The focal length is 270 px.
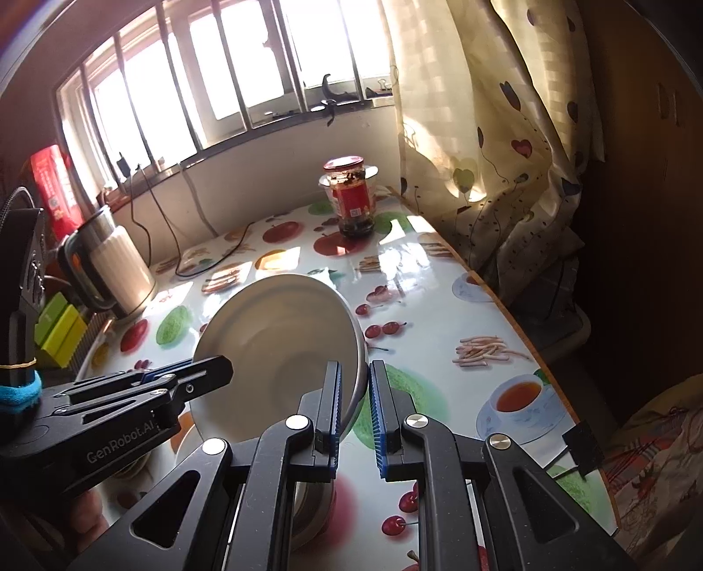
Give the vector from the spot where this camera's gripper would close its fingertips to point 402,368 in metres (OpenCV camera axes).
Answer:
(0.050, 0.033, 0.133)

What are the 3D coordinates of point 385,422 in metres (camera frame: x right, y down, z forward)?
(0.011, 0.038, 0.077)

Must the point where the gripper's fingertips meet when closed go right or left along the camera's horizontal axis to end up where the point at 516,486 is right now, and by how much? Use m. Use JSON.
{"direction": "right", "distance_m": 0.039}

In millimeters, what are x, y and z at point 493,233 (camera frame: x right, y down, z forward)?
(288, -132, 482)

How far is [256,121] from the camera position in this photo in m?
0.524

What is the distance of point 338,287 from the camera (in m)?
0.373

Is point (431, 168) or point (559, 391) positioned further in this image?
point (431, 168)

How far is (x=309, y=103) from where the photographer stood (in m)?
0.516

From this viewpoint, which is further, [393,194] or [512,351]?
[393,194]

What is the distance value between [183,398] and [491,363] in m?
0.258

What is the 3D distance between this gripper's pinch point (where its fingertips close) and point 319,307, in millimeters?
41

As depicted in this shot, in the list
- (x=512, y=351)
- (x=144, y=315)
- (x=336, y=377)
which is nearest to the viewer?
(x=336, y=377)

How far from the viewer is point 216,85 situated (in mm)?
470

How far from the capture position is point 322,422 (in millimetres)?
78

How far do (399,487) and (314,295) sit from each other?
168mm

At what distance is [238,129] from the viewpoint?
21.58 inches

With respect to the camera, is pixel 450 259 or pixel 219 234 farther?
pixel 219 234

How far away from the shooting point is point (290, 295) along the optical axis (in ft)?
0.503

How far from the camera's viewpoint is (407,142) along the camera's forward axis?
1.641ft

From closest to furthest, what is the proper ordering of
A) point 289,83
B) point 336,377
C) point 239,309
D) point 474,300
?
point 336,377, point 239,309, point 474,300, point 289,83

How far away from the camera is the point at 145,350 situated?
35.9cm

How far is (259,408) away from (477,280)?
30.1 centimetres

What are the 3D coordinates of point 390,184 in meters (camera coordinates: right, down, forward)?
(0.102, -0.295, 0.650)

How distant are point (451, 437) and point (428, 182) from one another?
55.5cm

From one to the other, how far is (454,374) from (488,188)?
1.309ft

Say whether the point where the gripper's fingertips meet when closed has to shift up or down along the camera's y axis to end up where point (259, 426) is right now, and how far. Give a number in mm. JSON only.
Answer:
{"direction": "down", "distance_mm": 39}

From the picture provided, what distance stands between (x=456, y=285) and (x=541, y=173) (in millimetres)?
368
